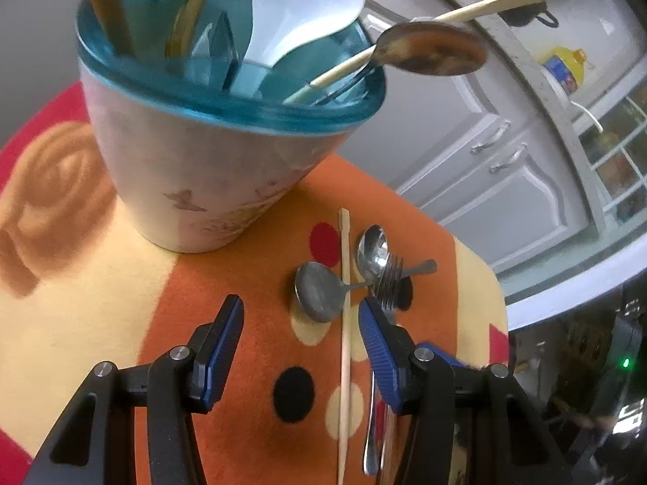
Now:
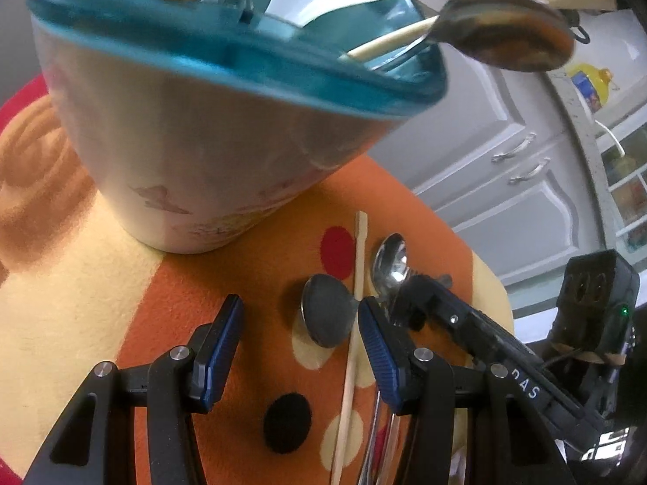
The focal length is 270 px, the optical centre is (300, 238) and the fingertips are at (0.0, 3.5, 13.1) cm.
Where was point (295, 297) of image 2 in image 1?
[291, 283]
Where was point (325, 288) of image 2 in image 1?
[316, 273]
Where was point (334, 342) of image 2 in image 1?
[326, 316]
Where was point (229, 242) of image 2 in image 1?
[233, 239]
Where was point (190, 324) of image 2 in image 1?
[201, 313]
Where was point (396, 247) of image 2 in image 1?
[376, 236]
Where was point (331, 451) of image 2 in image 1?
[336, 420]
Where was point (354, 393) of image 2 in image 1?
[351, 365]
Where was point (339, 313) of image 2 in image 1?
[330, 294]
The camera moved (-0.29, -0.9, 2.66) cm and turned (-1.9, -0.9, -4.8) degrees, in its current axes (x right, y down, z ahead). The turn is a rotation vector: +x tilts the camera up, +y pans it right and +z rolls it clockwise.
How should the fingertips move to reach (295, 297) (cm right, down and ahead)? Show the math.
In image 1: (291, 283)
Lens distortion: small
Without the rotation = (291, 283) rotated by (1.9, 0.9, 4.8) degrees = (292, 273)
Shift in y = 273 - 297 = -24 px
Pixels from centre = 273 - 238 = 35 px
Depth = (focal length * move down - pixels from centre * move ahead) / shift = (270 * (-0.9) - 35 * 2.66) / (-24) = (-243 - 93.1) / (-24) = -336.1 / (-24) = 14.0 cm
Right of the camera = (x - centre x) * depth / focal length = (295 - 300) * 14.0 / 270 = -0.3 cm
Down from the camera = (y - centre y) * depth / focal length = (297 - 238) * 14.0 / 270 = 3.1 cm
From the fingertips = (right, down, depth) - fingertips = (-0.3, 3.1, 14.0) - (0.0, 3.5, 13.1) = (-0.3, -0.4, 0.9) cm
Between the fingers? maybe
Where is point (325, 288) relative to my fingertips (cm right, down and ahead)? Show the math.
In image 1: (316, 273)
Lens distortion: small
Without the rotation = (316, 273) rotated by (1.9, 0.9, 4.8) degrees = (318, 265)
Shift in y = 265 - 288 = -23 px
Pixels from centre = 265 - 238 = 27 px
Depth = (focal length * move down - pixels from centre * move ahead) / shift = (270 * (-0.9) - 27 * 2.66) / (-23) = (-243 - 71.82) / (-23) = -314.82 / (-23) = 13.7 cm
Right of the camera = (x - centre x) * depth / focal length = (325 - 300) * 13.7 / 270 = 1.3 cm
Down from the camera = (y - centre y) * depth / focal length = (288 - 238) * 13.7 / 270 = 2.5 cm
From the fingertips = (right, down, depth) - fingertips = (1.3, 2.5, 13.7) - (0.0, 3.5, 13.1) = (1.3, -1.0, 0.6) cm
Between the fingers? maybe
